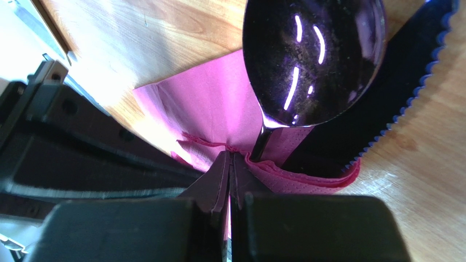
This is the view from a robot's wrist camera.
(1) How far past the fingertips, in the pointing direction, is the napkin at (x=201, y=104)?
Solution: 1.8 cm in the pointing direction.
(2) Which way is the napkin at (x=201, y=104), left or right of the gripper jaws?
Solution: Pretty sure it's left.
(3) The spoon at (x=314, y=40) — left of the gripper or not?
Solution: no
